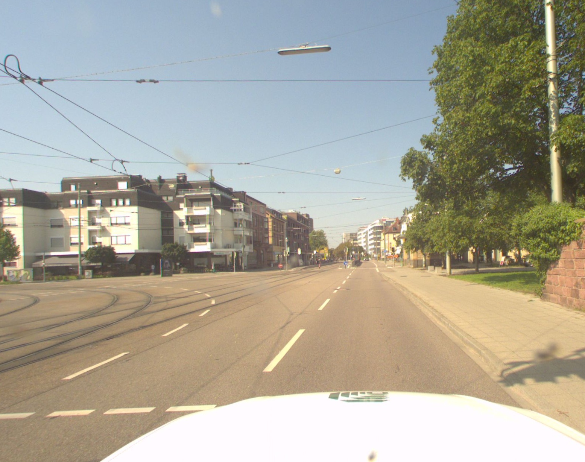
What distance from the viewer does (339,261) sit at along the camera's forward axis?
5519 cm

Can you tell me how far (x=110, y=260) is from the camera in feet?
176

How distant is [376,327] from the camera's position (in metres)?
7.59

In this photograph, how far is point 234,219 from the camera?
220ft

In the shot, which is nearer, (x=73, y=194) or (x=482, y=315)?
(x=482, y=315)

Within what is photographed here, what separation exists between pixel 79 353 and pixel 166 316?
4.64 meters

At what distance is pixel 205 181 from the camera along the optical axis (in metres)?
65.9

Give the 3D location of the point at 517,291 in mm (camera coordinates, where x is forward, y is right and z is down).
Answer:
(10742, 7358, 1940)

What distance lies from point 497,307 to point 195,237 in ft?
197

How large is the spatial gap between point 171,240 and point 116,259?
9.54 m

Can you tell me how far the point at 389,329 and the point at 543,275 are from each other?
482 centimetres

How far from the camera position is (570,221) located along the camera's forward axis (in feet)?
23.8

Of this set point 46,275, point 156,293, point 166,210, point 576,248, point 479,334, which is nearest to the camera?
point 479,334

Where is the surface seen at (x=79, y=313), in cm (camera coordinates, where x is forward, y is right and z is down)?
(1370, -705, 284)

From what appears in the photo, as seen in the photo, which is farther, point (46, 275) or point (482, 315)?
point (46, 275)

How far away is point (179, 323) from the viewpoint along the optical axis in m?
10.3

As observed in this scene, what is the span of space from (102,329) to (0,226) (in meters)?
47.6

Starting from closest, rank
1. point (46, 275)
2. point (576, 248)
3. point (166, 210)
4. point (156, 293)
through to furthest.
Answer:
point (576, 248)
point (156, 293)
point (46, 275)
point (166, 210)

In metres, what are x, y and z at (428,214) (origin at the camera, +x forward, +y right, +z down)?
(36.37, 14.31, -1.71)

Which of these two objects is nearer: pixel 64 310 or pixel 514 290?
pixel 514 290

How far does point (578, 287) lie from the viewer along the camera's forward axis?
7126 millimetres

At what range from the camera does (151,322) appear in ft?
35.6

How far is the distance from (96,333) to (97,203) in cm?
5493
